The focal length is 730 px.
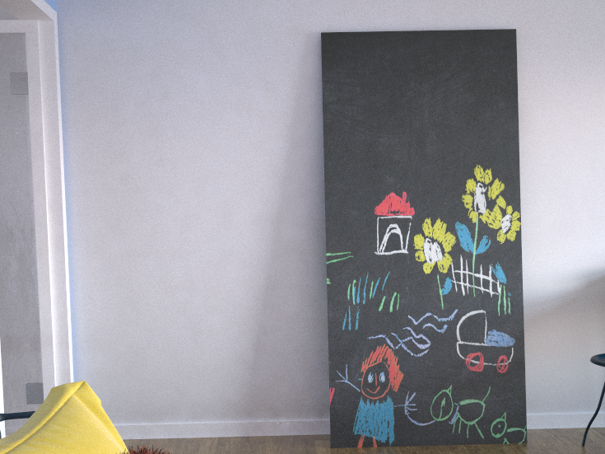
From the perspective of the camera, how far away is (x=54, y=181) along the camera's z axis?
3.51m

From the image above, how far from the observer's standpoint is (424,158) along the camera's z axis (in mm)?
3609

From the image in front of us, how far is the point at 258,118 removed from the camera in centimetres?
365

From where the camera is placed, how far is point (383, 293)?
3548mm

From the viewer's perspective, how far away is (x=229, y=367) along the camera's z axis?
3.67m

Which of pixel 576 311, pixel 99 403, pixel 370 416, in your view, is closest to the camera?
pixel 99 403

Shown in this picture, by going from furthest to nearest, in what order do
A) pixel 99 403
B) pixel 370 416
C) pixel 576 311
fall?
pixel 576 311, pixel 370 416, pixel 99 403

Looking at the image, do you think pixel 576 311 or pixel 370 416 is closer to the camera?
pixel 370 416

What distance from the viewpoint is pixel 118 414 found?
3648 mm

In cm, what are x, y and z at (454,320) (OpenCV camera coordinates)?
(74, 46, 356)

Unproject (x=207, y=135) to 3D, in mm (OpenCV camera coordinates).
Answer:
(-471, -452, 3641)

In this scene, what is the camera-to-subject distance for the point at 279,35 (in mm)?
3649

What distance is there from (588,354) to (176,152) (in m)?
2.34

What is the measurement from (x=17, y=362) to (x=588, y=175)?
118 inches

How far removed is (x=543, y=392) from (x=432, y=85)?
1.66 meters

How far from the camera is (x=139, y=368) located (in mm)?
3649

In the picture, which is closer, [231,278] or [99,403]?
[99,403]

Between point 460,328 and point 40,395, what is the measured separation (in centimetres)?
209

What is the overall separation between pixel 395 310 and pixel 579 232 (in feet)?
3.42

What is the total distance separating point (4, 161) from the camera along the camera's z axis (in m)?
3.47

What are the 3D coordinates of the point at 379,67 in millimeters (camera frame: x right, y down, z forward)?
(376, -772, 3629)

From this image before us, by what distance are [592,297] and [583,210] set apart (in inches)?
17.5
